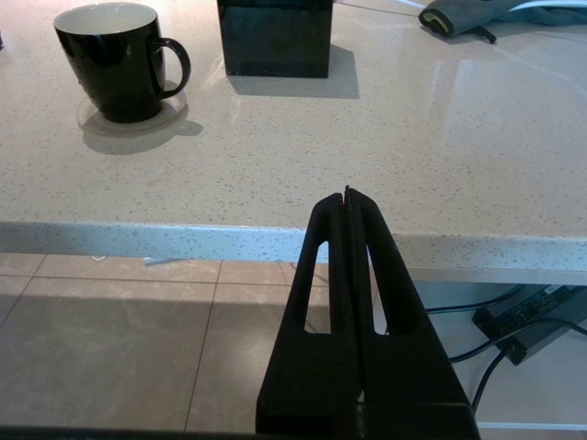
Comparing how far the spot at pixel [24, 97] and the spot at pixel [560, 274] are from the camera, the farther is the spot at pixel [24, 97].
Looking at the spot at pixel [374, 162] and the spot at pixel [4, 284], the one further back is the spot at pixel [4, 284].
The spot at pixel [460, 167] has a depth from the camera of 369 millimeters.
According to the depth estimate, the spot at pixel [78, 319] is 1241 millimeters from the camera.
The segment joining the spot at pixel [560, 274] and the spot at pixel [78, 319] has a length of 1283 millimeters.
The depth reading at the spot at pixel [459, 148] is 393 millimeters.
